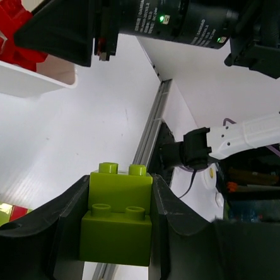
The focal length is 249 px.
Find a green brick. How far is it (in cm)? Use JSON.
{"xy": [119, 218], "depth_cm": 11.3}
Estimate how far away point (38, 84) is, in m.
0.283
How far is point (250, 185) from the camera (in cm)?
424.2
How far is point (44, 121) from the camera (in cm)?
36.8
